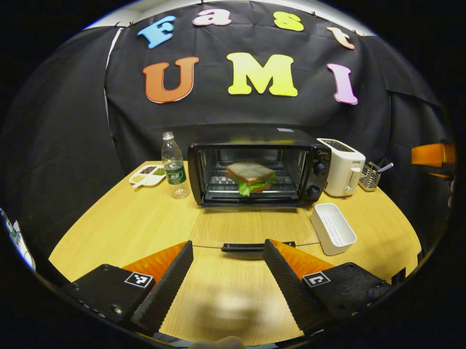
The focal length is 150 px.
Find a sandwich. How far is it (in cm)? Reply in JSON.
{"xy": [252, 176], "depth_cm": 37.1}
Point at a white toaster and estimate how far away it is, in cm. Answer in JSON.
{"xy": [347, 158], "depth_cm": 33.5}
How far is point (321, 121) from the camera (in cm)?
64.2
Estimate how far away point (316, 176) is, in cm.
32.0
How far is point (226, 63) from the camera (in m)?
0.54
